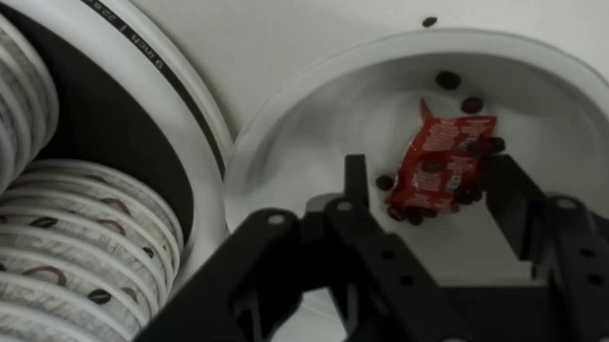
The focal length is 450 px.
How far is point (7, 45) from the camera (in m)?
0.151
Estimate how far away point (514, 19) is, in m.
0.181
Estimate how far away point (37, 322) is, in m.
0.145
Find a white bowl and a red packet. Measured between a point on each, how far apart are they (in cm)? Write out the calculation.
White bowl: at (343, 111), depth: about 20.4 cm
Red packet: at (438, 167), depth: about 20.5 cm
Gap across the image: about 5.0 cm
Depth gap = 20.5 - 20.4 = 0.1 cm
Total distance = sqrt(gap across the image^2 + depth gap^2) = sqrt(5.0^2 + 0.1^2) = 5.0 cm
